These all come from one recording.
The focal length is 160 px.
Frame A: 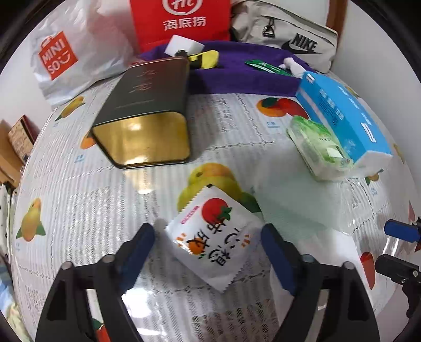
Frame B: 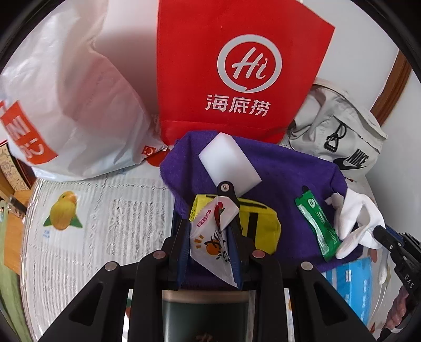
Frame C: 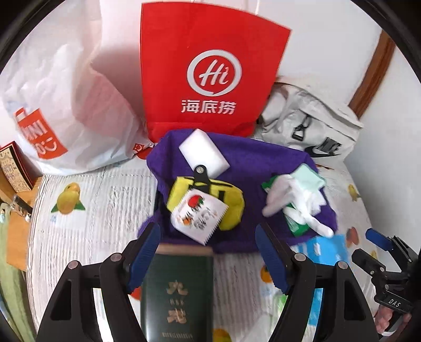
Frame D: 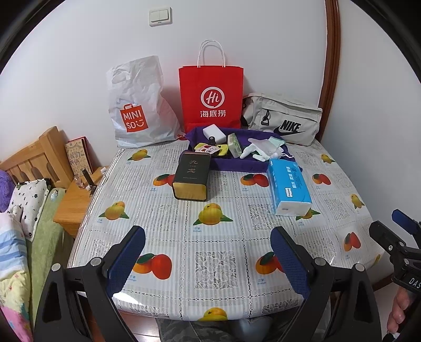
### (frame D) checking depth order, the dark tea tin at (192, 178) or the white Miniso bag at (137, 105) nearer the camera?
the dark tea tin

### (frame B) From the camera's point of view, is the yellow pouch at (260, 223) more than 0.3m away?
nope

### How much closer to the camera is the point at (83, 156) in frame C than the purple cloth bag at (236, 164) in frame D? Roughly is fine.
0.26m

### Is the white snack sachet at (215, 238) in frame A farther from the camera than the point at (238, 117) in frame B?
nope

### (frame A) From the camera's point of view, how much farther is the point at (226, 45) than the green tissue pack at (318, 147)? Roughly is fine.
approx. 0.16m

